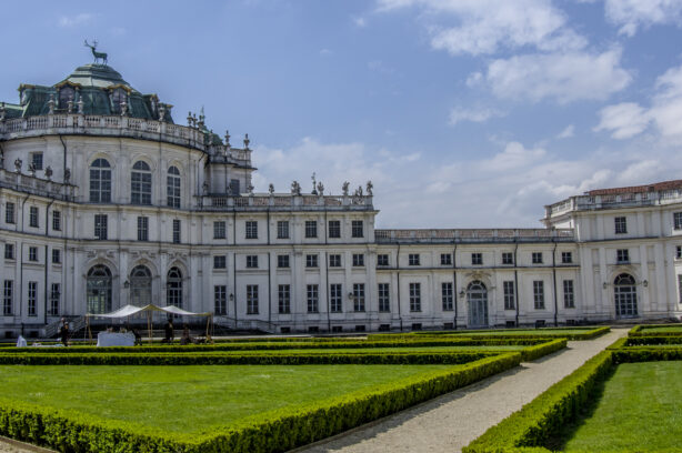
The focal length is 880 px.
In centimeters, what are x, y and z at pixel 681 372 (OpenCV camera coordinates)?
(937, 401, 2485)

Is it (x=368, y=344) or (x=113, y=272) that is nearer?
(x=368, y=344)

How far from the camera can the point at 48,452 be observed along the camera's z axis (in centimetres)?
1366

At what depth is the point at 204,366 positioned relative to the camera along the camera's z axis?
2938 cm

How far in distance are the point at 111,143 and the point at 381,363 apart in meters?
35.6

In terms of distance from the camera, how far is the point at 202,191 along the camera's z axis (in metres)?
65.3

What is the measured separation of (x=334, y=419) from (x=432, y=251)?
50.9 metres

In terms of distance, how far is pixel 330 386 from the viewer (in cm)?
2140

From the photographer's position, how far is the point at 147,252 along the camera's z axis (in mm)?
59943

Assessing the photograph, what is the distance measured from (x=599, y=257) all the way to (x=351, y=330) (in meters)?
19.1

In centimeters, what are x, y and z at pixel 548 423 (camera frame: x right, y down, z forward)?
(304, 290, 1322)

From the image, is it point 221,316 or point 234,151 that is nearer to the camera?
point 221,316

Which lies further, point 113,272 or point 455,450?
point 113,272

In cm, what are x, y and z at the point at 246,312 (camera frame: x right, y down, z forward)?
(-680, 614, 6274)

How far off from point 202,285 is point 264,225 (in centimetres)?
618

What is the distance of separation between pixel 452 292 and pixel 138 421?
170ft

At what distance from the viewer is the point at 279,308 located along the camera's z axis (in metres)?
62.8

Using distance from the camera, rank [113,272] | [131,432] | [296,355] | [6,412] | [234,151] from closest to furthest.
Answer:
[131,432], [6,412], [296,355], [113,272], [234,151]

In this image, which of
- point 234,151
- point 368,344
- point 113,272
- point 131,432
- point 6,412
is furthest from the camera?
point 234,151

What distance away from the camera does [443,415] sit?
58.8 ft

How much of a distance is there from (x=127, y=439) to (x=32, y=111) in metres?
54.4

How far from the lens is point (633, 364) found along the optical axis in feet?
94.4

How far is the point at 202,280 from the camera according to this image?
62268mm
